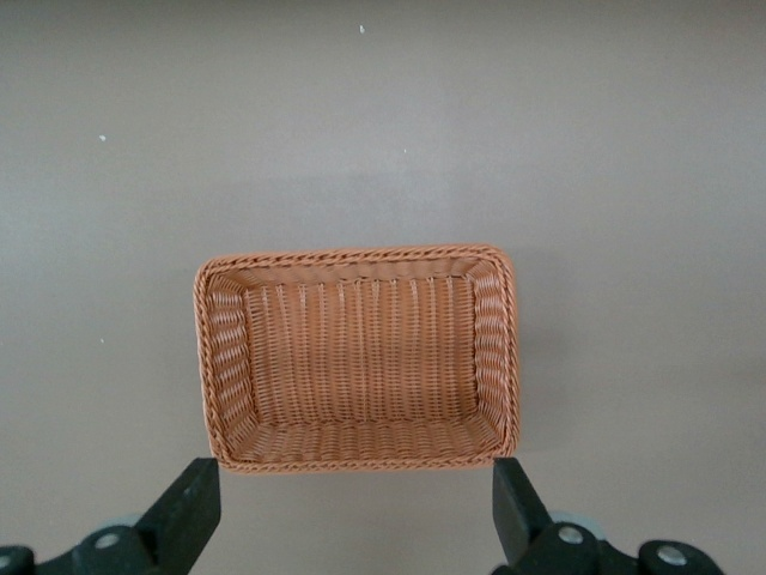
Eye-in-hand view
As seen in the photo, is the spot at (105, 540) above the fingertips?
No
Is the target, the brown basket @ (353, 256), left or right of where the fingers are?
Left
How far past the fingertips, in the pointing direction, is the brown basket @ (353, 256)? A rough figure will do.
33 cm
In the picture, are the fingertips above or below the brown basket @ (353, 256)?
Below
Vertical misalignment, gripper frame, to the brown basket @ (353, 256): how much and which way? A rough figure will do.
Up by 7 cm
